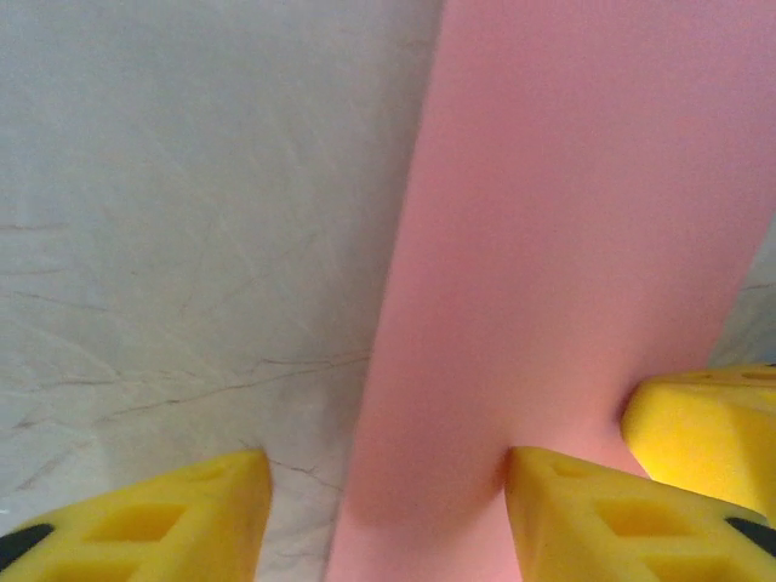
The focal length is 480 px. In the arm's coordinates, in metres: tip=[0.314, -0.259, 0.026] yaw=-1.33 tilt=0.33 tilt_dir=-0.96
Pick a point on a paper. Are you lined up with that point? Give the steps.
Paper: pixel (570, 243)
Spot straight below the gripper: (376, 455)
Gap right in the image ≈ 0.038 m
Gap up in the image ≈ 0.042 m
Image right, in the arm's axes = (cos(yaw), sin(yaw)) = (cos(-1.33), sin(-1.33)) = (0.238, -0.971)
Image up, in the arm's axes = (-sin(yaw), cos(yaw)) = (0.971, 0.238)
Move = gap right × image right + gap up × image up = 0.038 × (0.238, -0.971) + 0.042 × (0.971, 0.238) = (0.050, -0.027) m
Goal = tip + move = (0.314, -0.259) + (0.050, -0.027) = (0.364, -0.286) m
Length of the move = √(0.050² + (-0.027)²) = 0.057 m
Lined up (within 0.02 m)? 0.057 ≥ 0.02, so no
